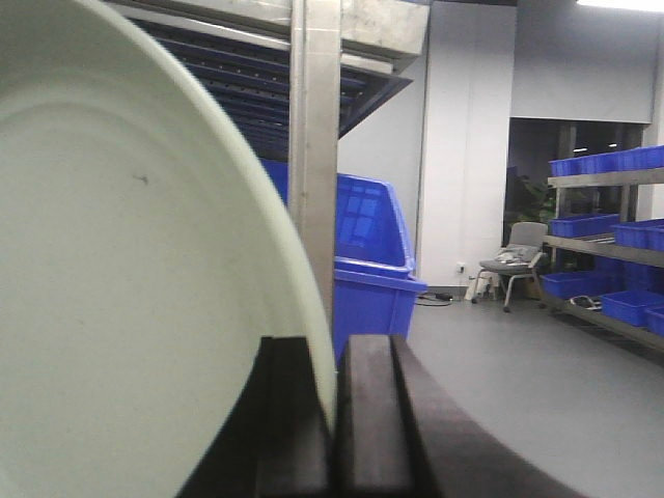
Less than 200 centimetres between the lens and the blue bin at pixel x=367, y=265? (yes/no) yes
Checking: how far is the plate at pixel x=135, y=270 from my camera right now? about 16 centimetres
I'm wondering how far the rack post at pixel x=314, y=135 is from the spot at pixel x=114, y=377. about 54 centimetres
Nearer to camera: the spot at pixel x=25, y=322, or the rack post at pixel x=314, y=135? the spot at pixel x=25, y=322
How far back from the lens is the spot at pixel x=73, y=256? about 16 centimetres
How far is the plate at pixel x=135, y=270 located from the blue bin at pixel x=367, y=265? about 61 centimetres
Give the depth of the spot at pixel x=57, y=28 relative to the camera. about 13 centimetres
